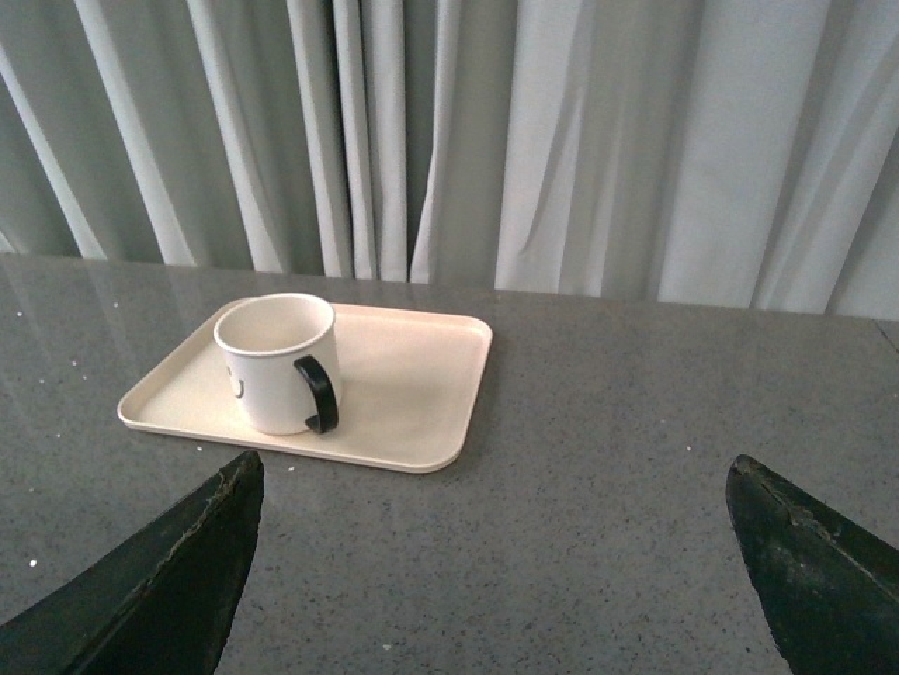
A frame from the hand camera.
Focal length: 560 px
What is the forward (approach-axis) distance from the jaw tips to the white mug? Around 281 mm
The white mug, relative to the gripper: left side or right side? Left
